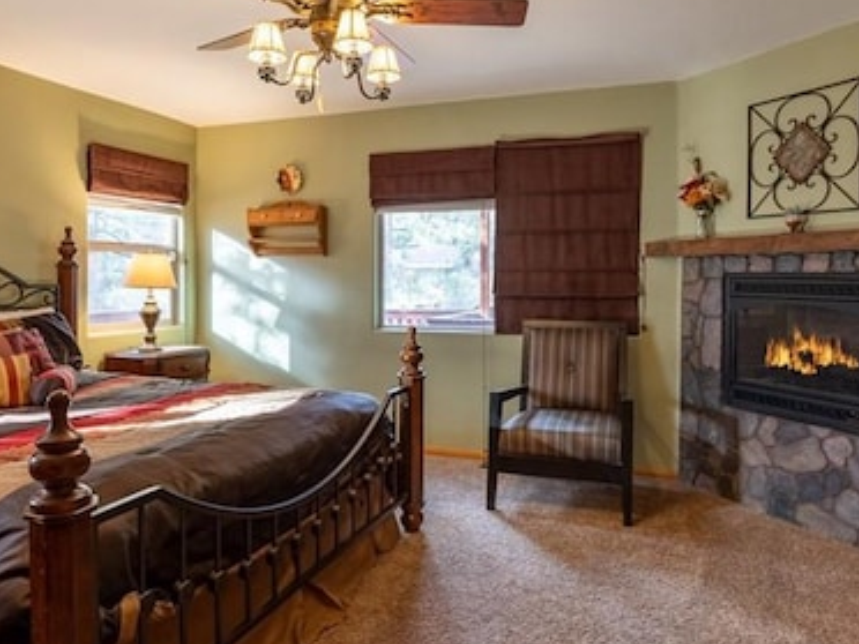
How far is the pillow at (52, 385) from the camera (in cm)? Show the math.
Edges: (30, 393), (76, 374)
Real size ≈ 21.8 cm
Size in the image = √((76 - 30)² + (393 - 374)²) = 50 px
Focal length ≈ 650 px
Depth = focal length · real size / size in the image = 650 · 21.8 / 50 = 283.4 cm
